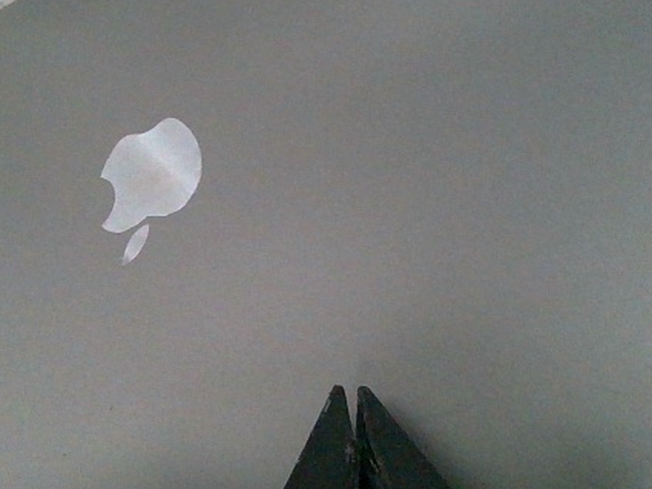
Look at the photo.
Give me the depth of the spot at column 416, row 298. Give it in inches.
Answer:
Estimated at 4 inches.
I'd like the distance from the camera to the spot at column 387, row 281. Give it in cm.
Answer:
Close to 10 centimetres.
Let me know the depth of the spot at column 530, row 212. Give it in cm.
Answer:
Looks like 10 centimetres.
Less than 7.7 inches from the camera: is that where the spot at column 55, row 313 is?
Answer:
Yes
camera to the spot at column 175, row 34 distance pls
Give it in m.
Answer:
I'd say 0.14 metres.
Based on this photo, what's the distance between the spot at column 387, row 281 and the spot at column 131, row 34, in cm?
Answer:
Estimated: 10 centimetres.
